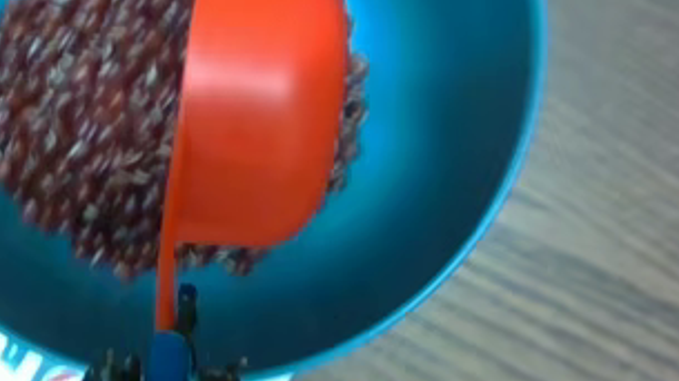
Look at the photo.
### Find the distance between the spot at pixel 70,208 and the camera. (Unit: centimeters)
Somewhere near 20.0 centimeters.

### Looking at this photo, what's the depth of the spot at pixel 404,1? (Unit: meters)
0.220 meters.

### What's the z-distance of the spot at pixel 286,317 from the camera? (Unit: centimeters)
Around 19.5 centimeters.

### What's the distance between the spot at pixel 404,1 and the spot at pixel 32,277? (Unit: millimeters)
About 133 millimeters, straight-line.

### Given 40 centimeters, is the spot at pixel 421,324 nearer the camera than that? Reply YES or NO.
YES

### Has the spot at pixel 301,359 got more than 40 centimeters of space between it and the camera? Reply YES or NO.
NO

